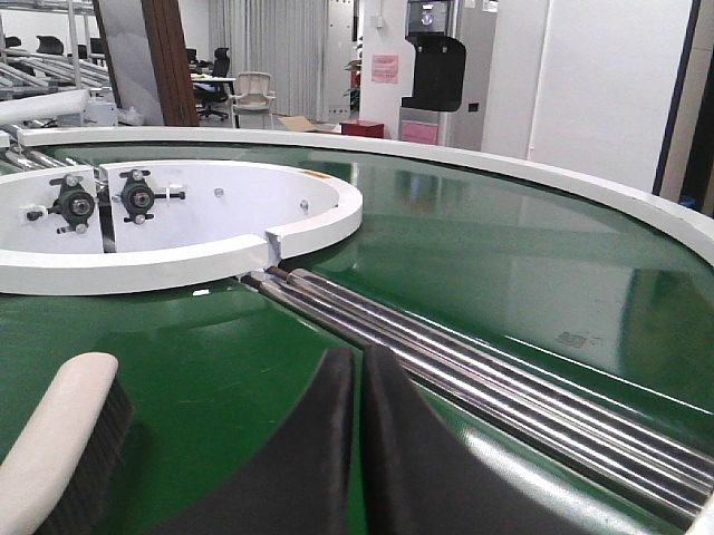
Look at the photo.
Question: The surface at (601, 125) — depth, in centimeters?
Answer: Roughly 325.0 centimetres.

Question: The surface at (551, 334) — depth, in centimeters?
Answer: Roughly 55.2 centimetres.

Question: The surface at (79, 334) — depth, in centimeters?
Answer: Roughly 50.8 centimetres.

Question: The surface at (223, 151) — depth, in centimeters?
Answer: Roughly 151.8 centimetres.

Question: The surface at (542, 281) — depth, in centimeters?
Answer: Roughly 68.9 centimetres.

